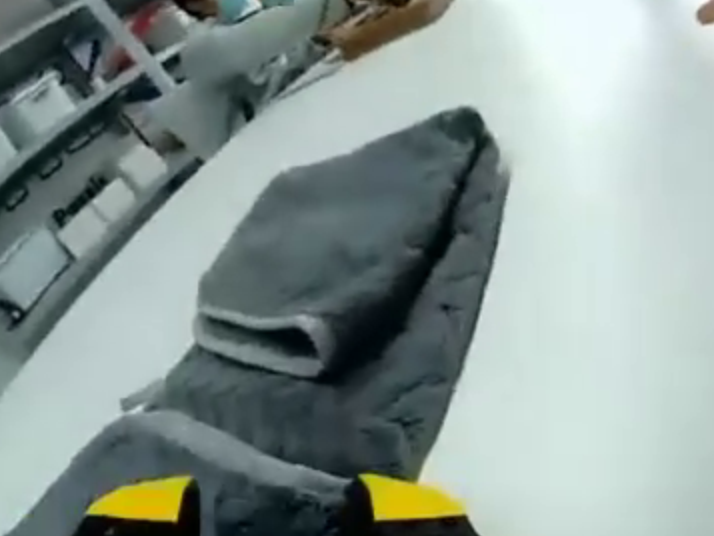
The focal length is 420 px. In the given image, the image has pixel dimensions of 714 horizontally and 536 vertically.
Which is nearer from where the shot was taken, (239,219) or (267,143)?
(239,219)

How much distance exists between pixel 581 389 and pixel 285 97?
107.9cm

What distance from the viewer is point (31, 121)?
1424 millimetres

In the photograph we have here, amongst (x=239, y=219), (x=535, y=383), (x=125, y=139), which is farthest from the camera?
(x=125, y=139)

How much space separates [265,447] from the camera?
149 mm

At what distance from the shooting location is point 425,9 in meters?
0.763

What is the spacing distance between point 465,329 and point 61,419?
36.8 cm

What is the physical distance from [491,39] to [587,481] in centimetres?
51.1

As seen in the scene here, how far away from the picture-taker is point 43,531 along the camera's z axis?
0.459ft

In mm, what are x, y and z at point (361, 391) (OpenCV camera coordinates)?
(2, 44, 149)

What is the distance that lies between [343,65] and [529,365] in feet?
3.140

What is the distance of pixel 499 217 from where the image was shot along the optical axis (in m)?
0.201

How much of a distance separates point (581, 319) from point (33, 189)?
265.1cm

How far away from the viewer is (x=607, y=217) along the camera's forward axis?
0.526 feet

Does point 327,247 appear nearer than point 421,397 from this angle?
No

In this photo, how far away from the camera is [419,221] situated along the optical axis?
0.184m

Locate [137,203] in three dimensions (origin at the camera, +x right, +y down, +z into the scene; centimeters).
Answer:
(-109.1, -34.4, 191.4)

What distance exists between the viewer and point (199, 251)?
0.436m

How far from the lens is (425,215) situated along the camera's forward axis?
18.6 cm

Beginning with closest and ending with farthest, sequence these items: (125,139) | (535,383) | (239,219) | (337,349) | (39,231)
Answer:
(535,383) < (337,349) < (239,219) < (39,231) < (125,139)

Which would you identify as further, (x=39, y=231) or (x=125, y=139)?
(x=125, y=139)

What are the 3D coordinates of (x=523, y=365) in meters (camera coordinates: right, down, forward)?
(0.058, 0.032, 0.135)

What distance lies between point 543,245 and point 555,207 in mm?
26
